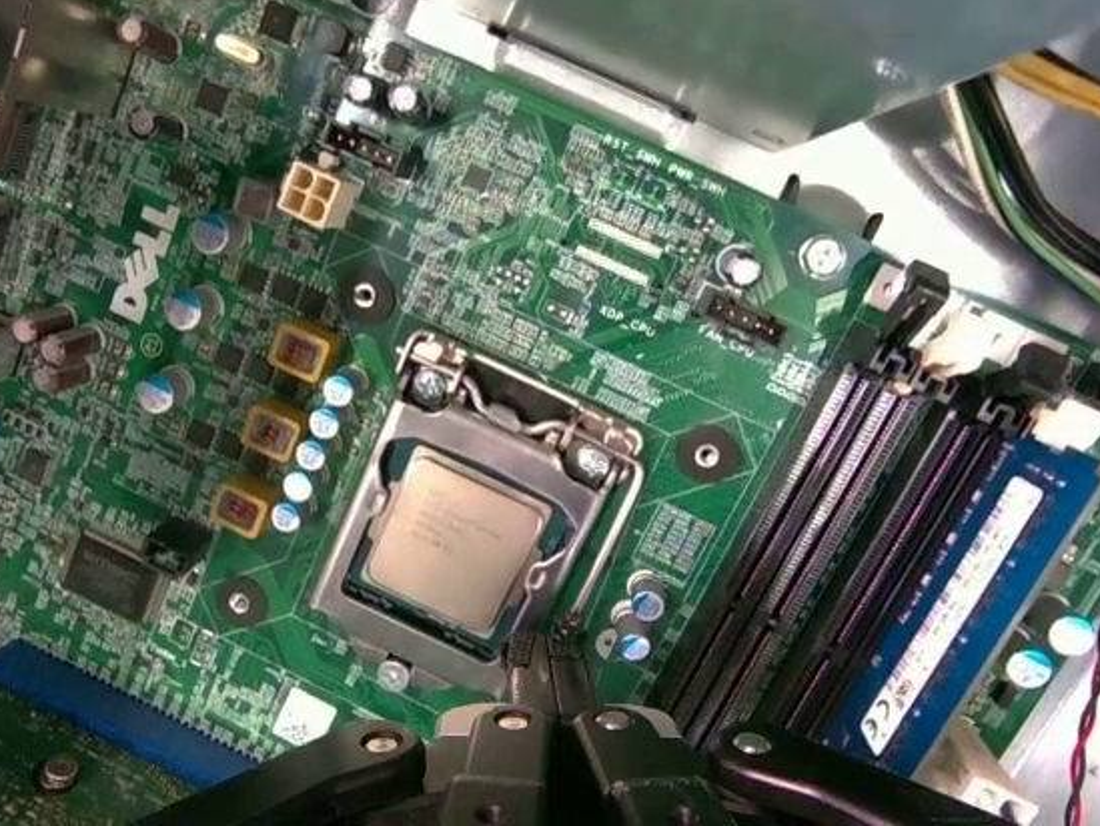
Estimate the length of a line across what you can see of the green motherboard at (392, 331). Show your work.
Physical size: about 15.9 cm
Opposite edges: (213, 736), (505, 78)
Size in pixels = sqrt((505 - 213)^2 + (736 - 78)^2) = 720 px
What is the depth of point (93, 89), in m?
0.154
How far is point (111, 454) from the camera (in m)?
0.175
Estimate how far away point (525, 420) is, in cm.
15.9
